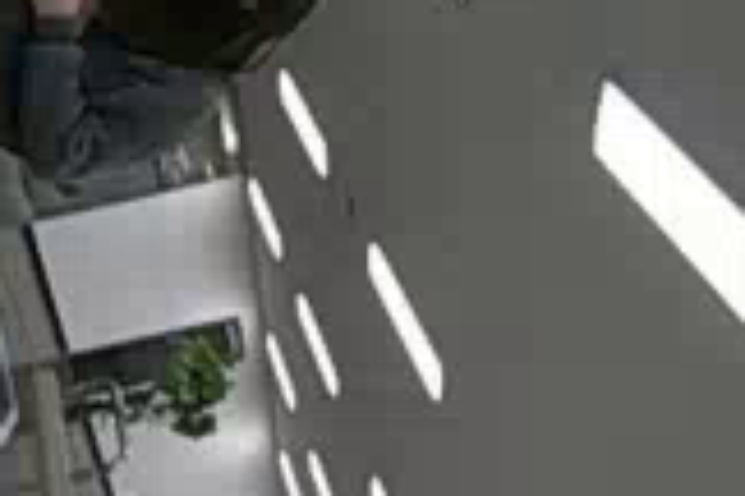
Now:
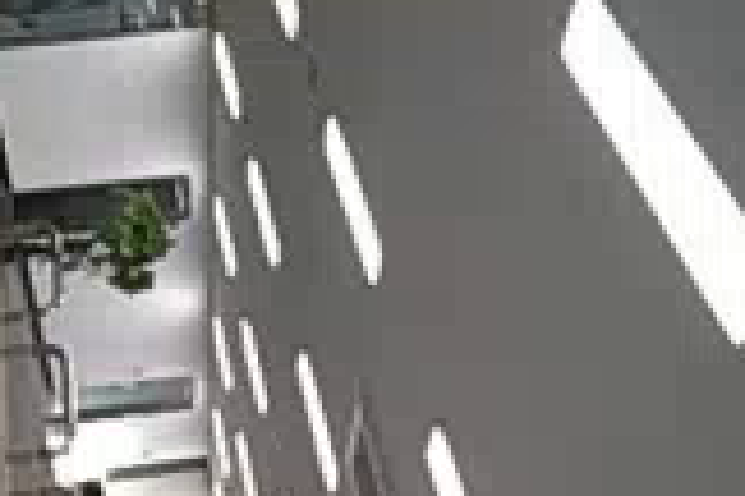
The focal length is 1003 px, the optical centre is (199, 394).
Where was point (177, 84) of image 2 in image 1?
[217, 232]
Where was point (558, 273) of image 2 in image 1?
[628, 366]
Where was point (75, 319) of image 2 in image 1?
[143, 470]
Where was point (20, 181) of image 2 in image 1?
[77, 342]
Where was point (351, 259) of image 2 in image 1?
[411, 378]
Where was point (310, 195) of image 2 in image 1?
[361, 321]
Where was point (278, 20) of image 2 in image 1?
[307, 159]
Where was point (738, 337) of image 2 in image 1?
out of view
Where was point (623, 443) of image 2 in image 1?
out of view
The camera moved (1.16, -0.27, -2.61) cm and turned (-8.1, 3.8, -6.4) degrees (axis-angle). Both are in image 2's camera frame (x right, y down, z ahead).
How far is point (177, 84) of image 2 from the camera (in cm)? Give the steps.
Same point in image 1: (217, 232)
Lens distortion: small
With the camera's turn undone = (217, 232) rotated by (8.1, -3.8, 6.4) degrees = (177, 82)
Disparity in y = 82 − 84 = -2 px, too small to triangulate
Estimated depth ≈ 1004.6 cm
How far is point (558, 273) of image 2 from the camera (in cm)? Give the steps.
Same point in image 1: (628, 366)
Lens distortion: small
With the camera's turn undone = (628, 366) rotated by (8.1, -3.8, 6.4) degrees = (564, 269)
Disparity in x = 564 − 558 = 6 px, too small to triangulate
Estimated depth ≈ 354.9 cm
